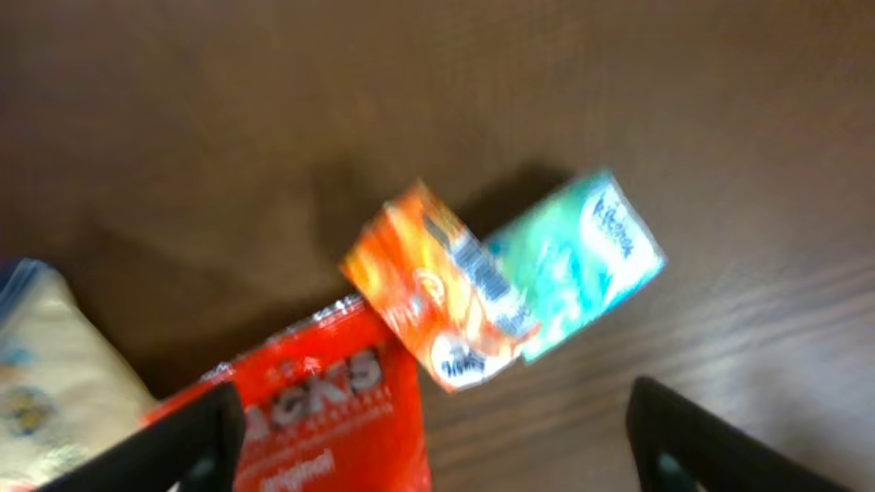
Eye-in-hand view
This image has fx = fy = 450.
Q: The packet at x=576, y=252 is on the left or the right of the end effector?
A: Right
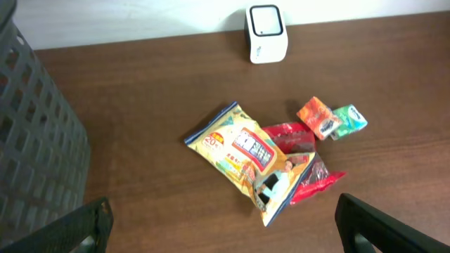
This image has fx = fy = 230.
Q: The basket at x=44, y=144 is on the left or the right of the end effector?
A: Left
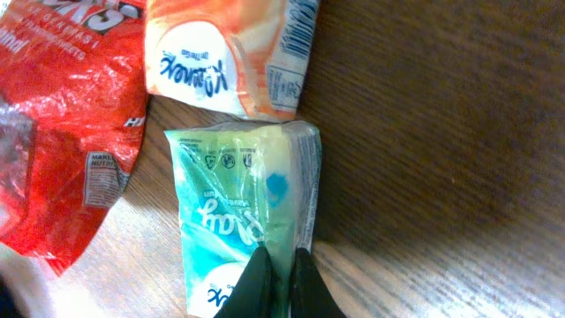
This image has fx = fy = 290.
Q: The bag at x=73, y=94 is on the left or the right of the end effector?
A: Left
